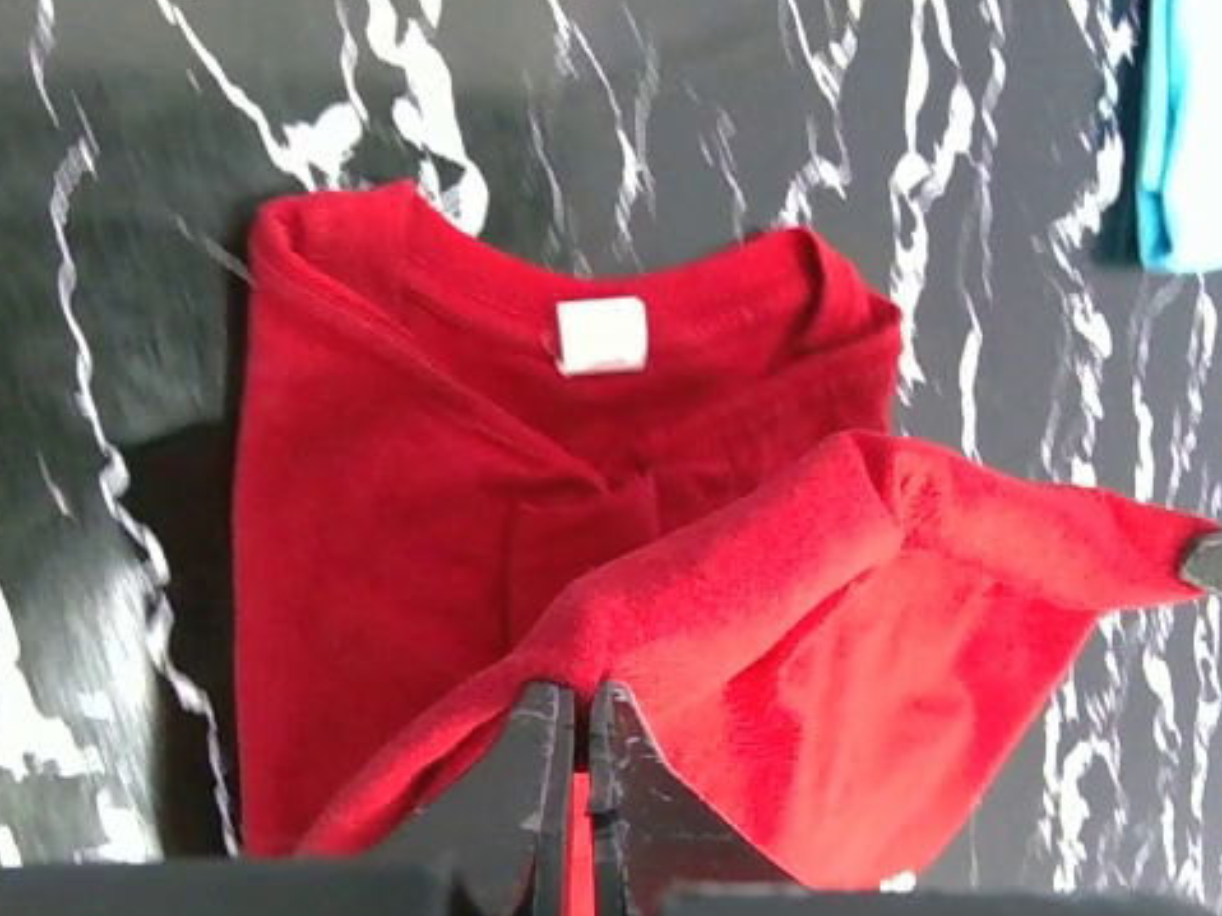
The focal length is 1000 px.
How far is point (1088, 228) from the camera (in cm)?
43.1
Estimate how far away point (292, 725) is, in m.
0.254
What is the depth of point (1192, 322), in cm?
49.7
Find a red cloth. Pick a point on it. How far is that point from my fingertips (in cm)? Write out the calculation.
Where the fingertips would meet: pixel (585, 697), depth ≈ 14.9 cm
Red cloth: pixel (863, 552), depth ≈ 20.1 cm
Forward = object depth - fingertip depth = 20.1 - 14.9 = 5.2 cm
Right of the fingertips ≈ 5.5 cm
Down from the fingertips ≈ -2.2 cm
Total distance = sqrt(forward^2 + right^2 + down^2) = sqrt(5.2^2 + 5.5^2 + (-2.2)^2) = 7.9 cm
